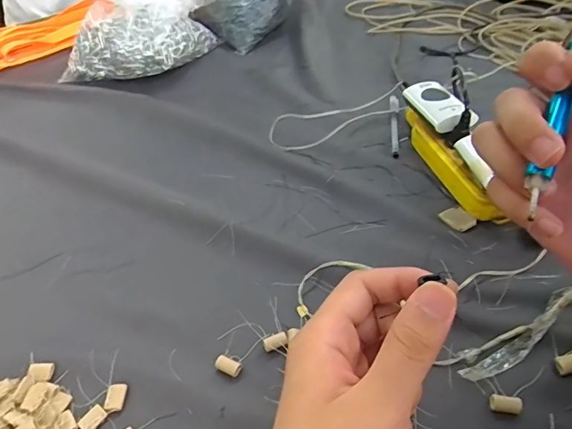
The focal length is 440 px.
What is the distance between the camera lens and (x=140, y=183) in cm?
54.5

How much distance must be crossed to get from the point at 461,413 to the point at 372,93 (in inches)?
18.66

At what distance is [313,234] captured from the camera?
1.591 feet

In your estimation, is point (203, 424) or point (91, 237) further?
point (91, 237)

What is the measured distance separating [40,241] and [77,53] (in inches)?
15.19

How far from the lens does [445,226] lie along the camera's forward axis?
48.2cm

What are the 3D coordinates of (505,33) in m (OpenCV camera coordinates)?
(0.425, -0.352, 0.860)

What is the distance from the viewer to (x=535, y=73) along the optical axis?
0.685 feet

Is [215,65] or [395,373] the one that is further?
[215,65]

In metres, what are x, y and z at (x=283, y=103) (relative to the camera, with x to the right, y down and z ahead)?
(-0.004, -0.167, 0.670)

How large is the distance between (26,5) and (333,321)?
4.073 ft

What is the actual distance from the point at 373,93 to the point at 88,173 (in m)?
0.418

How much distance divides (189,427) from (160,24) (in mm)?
610

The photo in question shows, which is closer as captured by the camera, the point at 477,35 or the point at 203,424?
the point at 203,424

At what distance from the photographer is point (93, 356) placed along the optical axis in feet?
1.280

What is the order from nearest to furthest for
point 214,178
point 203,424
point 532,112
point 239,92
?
1. point 532,112
2. point 203,424
3. point 214,178
4. point 239,92

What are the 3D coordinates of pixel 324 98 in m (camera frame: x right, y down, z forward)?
(0.061, -0.184, 0.704)

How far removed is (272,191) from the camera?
21.28 inches

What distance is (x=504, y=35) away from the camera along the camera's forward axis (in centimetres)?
85.7

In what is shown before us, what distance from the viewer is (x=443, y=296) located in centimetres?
17.3

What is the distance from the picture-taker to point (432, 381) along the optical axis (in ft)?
1.163

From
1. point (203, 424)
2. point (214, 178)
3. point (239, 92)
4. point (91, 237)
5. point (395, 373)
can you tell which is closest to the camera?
point (395, 373)

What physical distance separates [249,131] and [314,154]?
0.323 feet
